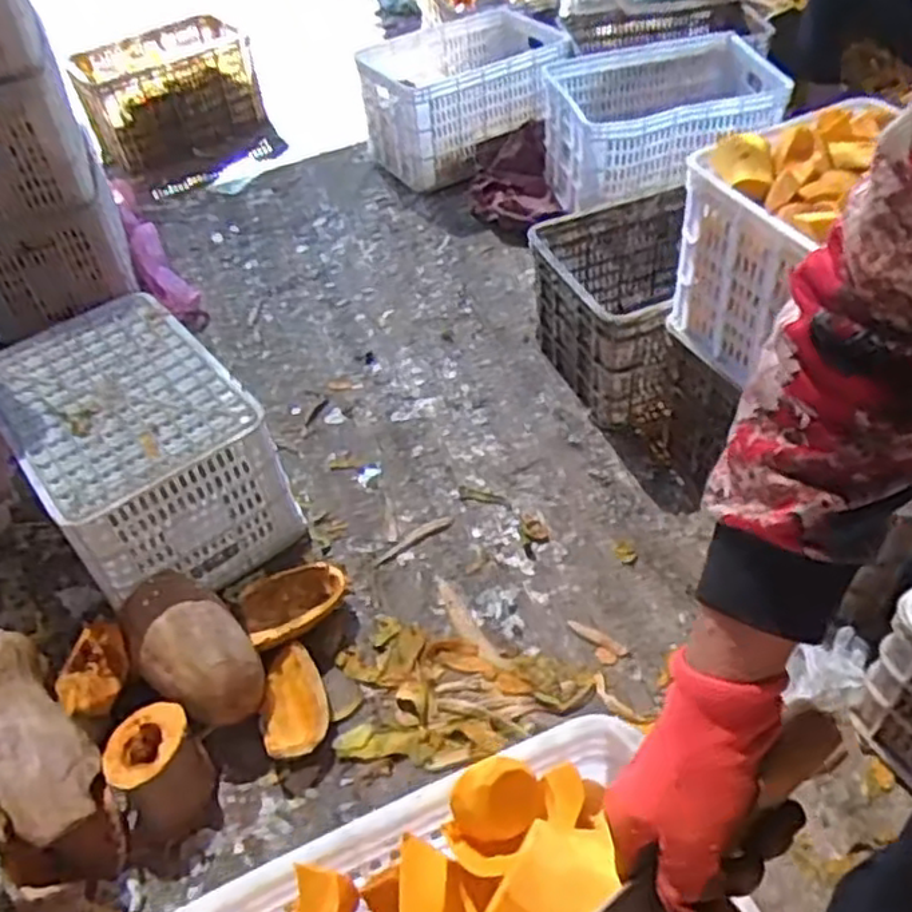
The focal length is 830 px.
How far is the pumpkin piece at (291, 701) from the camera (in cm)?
121.4
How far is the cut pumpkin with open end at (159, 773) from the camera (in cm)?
112.3
